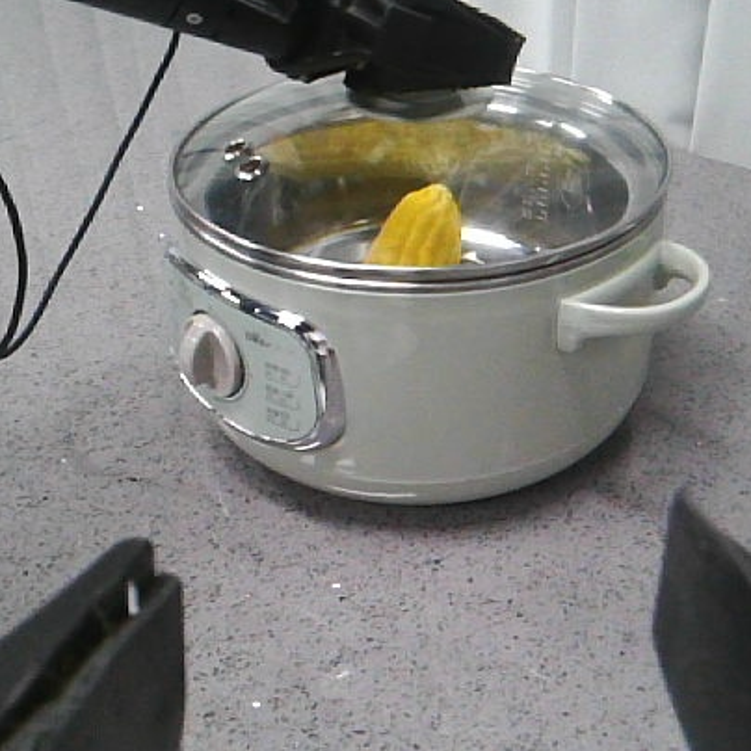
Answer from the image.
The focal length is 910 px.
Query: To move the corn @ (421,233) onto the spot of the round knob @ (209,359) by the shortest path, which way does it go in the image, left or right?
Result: Left.
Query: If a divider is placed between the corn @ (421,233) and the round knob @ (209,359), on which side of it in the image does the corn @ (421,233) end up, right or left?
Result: Right.
